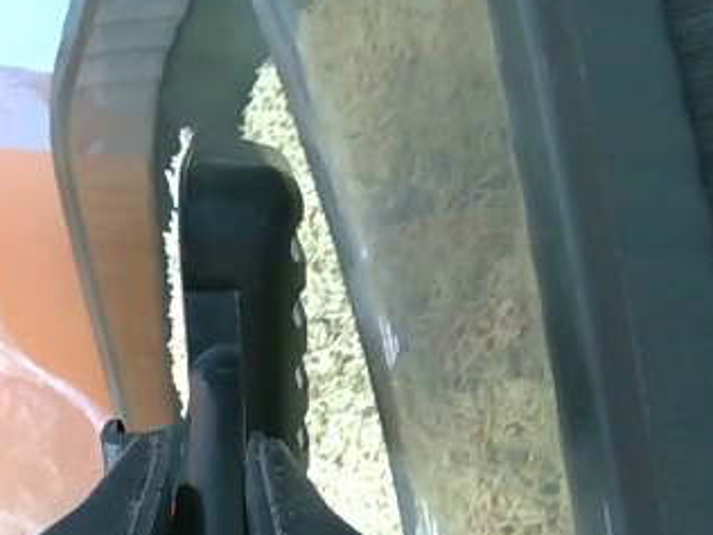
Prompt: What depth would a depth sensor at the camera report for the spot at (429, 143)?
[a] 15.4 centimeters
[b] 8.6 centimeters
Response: a

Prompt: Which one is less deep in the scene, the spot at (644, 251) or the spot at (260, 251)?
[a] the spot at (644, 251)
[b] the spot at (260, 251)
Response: a

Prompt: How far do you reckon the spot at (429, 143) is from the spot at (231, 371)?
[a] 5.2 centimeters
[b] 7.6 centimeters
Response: a

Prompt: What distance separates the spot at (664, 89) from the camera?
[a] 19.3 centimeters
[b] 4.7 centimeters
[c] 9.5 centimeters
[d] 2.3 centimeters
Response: a

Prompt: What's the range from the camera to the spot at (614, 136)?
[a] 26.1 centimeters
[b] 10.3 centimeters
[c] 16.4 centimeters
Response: c

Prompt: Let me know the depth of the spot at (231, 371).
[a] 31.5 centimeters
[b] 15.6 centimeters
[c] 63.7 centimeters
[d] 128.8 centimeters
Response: b

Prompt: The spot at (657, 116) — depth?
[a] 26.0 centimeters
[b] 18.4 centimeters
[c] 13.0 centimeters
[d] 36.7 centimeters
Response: b

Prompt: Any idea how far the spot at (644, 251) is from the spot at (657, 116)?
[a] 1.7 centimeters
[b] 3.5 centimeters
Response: b

